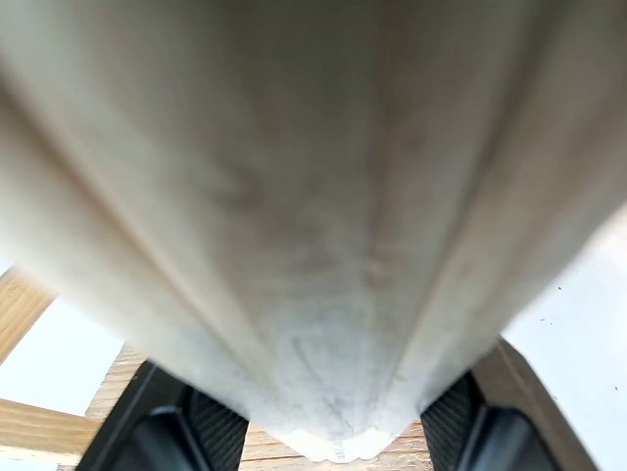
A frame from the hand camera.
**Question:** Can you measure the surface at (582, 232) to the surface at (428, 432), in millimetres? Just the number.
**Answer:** 56

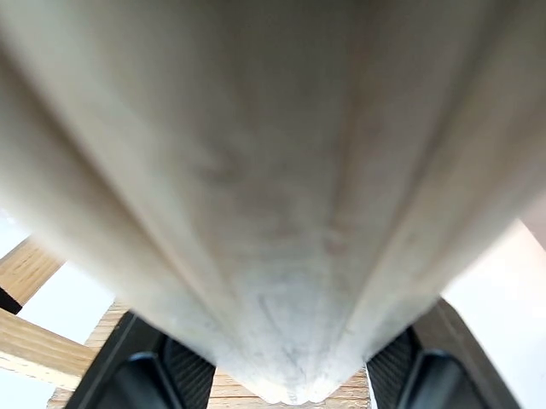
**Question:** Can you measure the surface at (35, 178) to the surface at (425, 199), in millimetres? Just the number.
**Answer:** 74

